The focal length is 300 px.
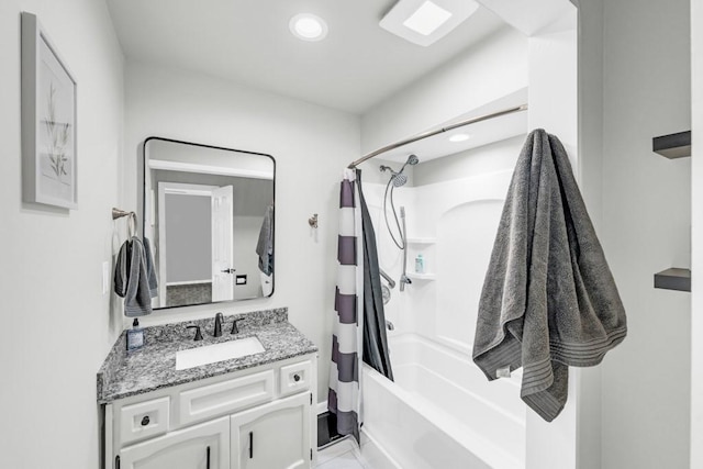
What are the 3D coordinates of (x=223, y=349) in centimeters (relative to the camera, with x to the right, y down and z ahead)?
(-77, 70, 182)

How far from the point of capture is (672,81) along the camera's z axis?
2.97 ft

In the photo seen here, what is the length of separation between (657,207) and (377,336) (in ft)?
5.45

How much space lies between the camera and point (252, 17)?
4.81 ft

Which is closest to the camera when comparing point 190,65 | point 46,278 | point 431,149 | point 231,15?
point 46,278

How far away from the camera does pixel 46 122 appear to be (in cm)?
75

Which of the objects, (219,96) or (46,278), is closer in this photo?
(46,278)

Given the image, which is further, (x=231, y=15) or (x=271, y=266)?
(x=271, y=266)

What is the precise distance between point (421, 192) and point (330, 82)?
122 cm

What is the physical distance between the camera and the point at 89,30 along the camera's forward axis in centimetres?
114

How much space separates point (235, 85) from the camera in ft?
6.82

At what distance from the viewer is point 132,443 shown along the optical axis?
4.30ft

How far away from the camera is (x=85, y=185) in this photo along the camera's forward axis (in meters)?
1.07

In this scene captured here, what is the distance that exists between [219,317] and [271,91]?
161 centimetres

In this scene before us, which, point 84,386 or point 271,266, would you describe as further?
point 271,266

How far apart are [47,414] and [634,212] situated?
178 centimetres

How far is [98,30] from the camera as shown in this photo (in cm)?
126

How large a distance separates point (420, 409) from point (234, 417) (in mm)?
979

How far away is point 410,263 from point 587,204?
1.83m

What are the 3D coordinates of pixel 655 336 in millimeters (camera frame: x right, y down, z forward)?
(940, 316, 933)

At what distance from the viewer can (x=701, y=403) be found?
560mm

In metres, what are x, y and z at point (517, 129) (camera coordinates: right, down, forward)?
(1.03, -0.65, 1.87)

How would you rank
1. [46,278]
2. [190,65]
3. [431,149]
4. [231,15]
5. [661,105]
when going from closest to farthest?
[46,278] < [661,105] < [231,15] < [190,65] < [431,149]
